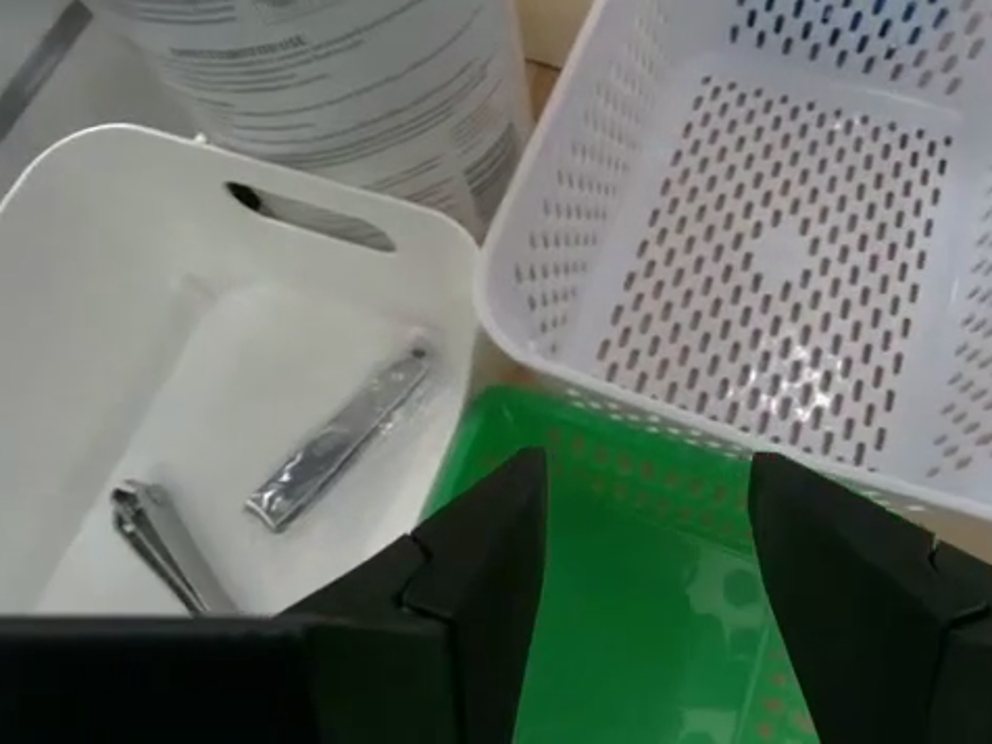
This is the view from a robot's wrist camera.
The plain white bin seen at column 157, row 328 lies to the gripper's left.
Moving straight along its axis, the tool tip reaches the level of the plain white bin seen at column 157, row 328 after 14 centimeters.
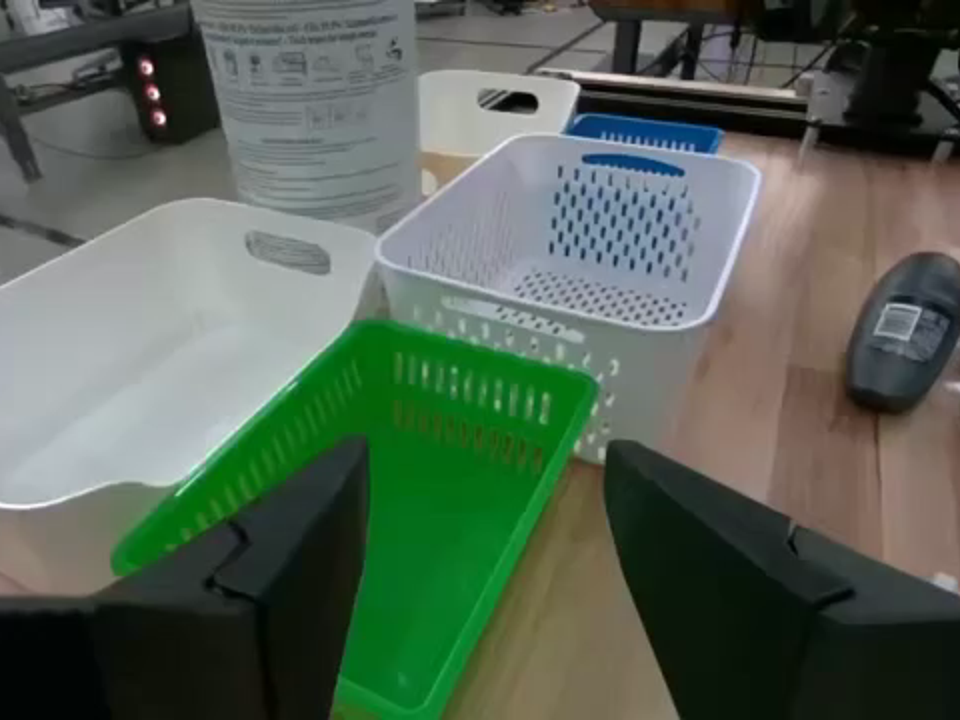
The solid white bin seen at column 45, row 407 lies to the gripper's left.
Moving straight along its axis, the tool tip reaches the level of the solid white bin seen at column 45, row 407 after 19 centimeters.
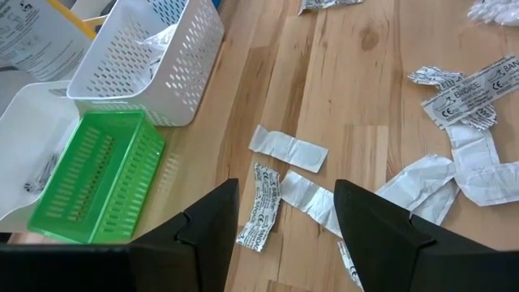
The perforated white basket seen at column 117, row 59 lies to the gripper's left.
Moving straight along its axis, the tool tip reaches the level of the green bin seen at column 89, row 208 after 20 centimeters.
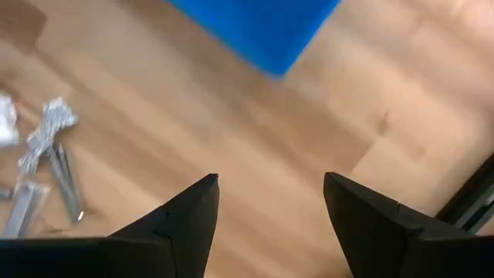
The packed nail clipper seen at column 29, row 193 lies to the gripper's left.
Moving straight along its axis, the tool tip reaches the level of the packed nail clipper seen at column 29, row 193 after 12 centimeters.
